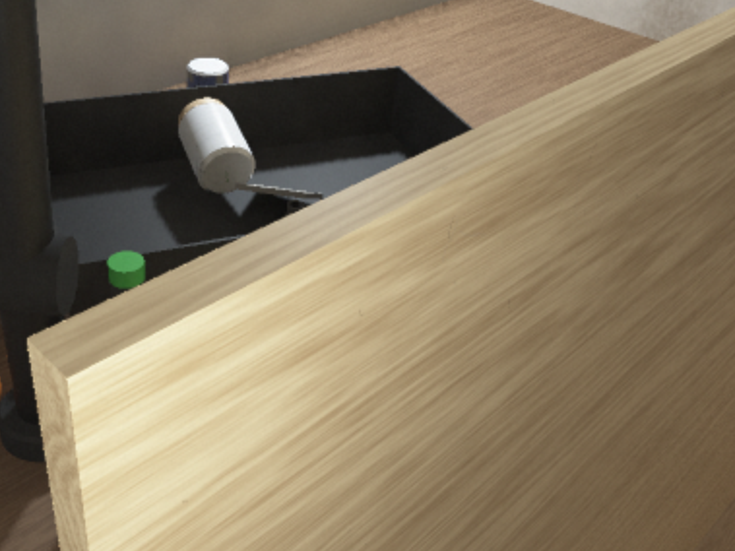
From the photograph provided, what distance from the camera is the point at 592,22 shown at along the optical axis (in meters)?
2.005

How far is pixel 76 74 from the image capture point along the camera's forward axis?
1.364 m

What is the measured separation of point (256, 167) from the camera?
4.234 feet

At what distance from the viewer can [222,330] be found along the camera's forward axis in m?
0.246

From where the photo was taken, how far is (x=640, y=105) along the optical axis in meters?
0.415

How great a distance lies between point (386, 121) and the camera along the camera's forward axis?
55.94 inches

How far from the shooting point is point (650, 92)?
416 mm

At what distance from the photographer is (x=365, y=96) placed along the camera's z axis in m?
1.372

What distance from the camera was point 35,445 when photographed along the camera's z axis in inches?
30.49
